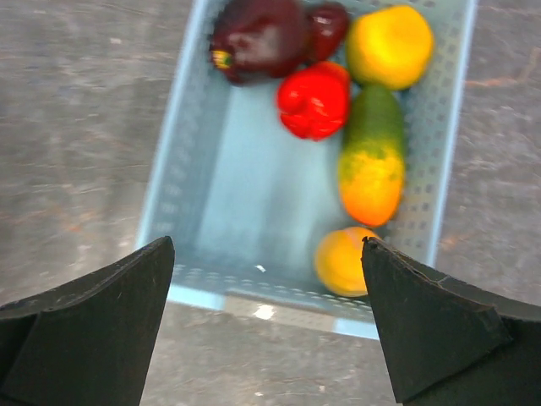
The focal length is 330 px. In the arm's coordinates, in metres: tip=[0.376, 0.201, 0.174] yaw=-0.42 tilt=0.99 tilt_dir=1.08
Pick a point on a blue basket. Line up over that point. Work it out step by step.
Blue basket: pixel (182, 168)
Going straight down, the gripper lands at: (249, 238)
Offset right in the image ≈ -0.053 m
Offset up in the image ≈ 0.053 m
Image right, in the arm's axes = (cos(yaw), sin(yaw)) = (cos(-0.42), sin(-0.42)) = (0.913, -0.408)
Image up, in the arm's axes = (-sin(yaw), cos(yaw)) = (0.408, 0.913)
Move = offset right × image right + offset up × image up = -0.053 × (0.913, -0.408) + 0.053 × (0.408, 0.913) = (-0.027, 0.070) m
Target = tip + move = (0.376, 0.201) + (-0.027, 0.070) = (0.349, 0.271) m
Distance to move = √((-0.027)² + 0.070²) = 0.075 m
Lined up to begin with (within 0.02 m)? 0.075 ≥ 0.02, so no
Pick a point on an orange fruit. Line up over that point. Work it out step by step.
Orange fruit: pixel (342, 258)
Going straight down, the gripper lands at: (249, 238)
Offset right in the image ≈ 0.073 m
Offset up in the image ≈ -0.016 m
Image right, in the arm's axes = (cos(yaw), sin(yaw)) = (cos(-0.42), sin(-0.42)) = (0.913, -0.408)
Image up, in the arm's axes = (-sin(yaw), cos(yaw)) = (0.408, 0.913)
Move = offset right × image right + offset up × image up = 0.073 × (0.913, -0.408) + (-0.016) × (0.408, 0.913) = (0.060, -0.044) m
Target = tip + move = (0.376, 0.201) + (0.060, -0.044) = (0.436, 0.157) m
Distance to move = √(0.060² + (-0.044)²) = 0.074 m
Lined up to begin with (within 0.02 m)? 0.074 ≥ 0.02, so no
